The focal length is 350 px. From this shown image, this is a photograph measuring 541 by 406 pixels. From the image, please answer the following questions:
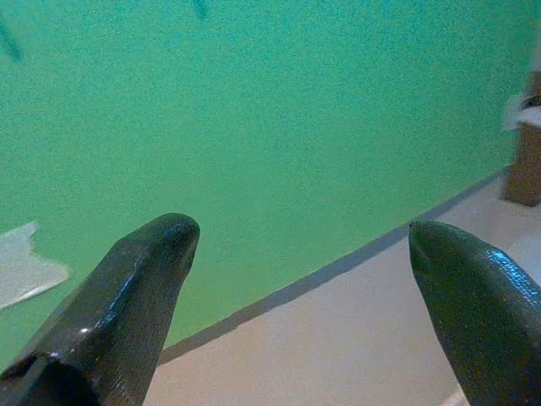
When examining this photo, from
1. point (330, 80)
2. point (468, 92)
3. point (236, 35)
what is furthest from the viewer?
point (468, 92)

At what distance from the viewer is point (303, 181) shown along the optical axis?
28.8 centimetres

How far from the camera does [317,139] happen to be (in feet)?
0.92

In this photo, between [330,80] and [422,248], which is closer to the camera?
[422,248]

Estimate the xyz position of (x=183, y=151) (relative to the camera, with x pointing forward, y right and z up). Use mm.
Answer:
(226, -59, 35)

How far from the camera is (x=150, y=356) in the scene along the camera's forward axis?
2.92 inches

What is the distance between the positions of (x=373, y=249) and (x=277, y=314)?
0.425 feet

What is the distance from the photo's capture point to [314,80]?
0.849 feet

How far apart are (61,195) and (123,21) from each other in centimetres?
10.5

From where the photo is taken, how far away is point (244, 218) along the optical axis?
0.27 meters

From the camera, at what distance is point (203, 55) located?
0.21 metres

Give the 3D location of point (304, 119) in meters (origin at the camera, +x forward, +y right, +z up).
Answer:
(0.266, 0.025, 0.066)

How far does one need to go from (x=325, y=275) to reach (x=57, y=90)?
0.28 metres

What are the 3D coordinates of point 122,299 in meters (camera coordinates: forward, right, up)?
(0.061, -0.027, -0.017)

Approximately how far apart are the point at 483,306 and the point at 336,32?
238mm

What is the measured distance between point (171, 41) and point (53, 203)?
0.12 metres

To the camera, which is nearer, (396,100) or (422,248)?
(422,248)

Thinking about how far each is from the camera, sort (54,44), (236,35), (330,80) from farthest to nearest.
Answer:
(330,80) > (236,35) > (54,44)

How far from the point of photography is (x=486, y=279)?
68 millimetres

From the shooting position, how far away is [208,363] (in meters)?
0.32

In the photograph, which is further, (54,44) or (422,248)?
(54,44)

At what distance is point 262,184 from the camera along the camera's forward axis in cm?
26.8

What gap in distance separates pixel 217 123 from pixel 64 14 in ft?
0.33
